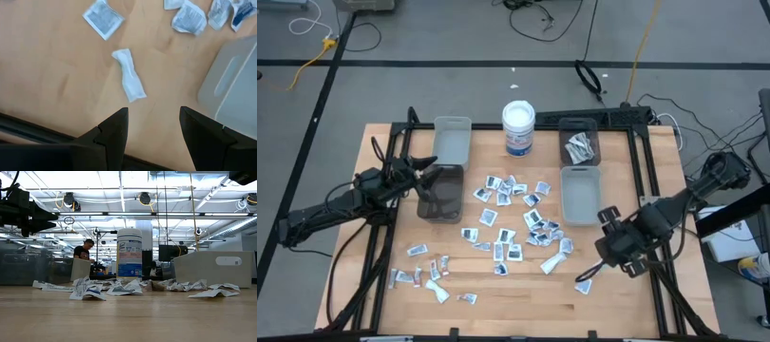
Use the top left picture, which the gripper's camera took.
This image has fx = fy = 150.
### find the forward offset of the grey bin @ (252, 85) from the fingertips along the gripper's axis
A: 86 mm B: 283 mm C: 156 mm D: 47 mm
C

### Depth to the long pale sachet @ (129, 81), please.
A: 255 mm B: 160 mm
A

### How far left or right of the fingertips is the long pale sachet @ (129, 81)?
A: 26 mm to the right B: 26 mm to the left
B

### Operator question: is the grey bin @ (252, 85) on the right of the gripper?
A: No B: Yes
B

